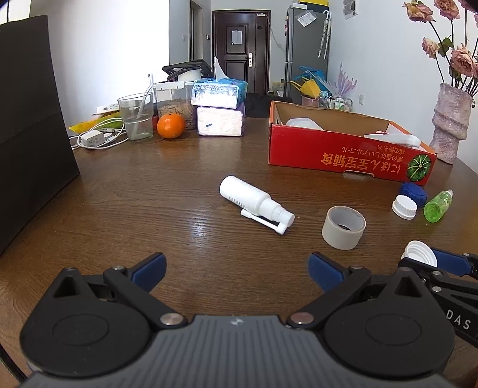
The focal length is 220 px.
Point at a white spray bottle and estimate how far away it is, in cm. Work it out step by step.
Location: (256, 203)
Endpoints: (249, 218), (263, 191)
Apparent size = √((263 - 249)² + (218 - 191)²) = 30 px
True size ≈ 3.2 cm
Depth = focal length · true size / apparent size = 220 · 3.2 / 30 = 23.5 cm
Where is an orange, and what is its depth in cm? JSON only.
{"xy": [171, 126], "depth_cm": 44.2}
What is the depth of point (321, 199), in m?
0.279
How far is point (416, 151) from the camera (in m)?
0.286
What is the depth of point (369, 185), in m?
0.314
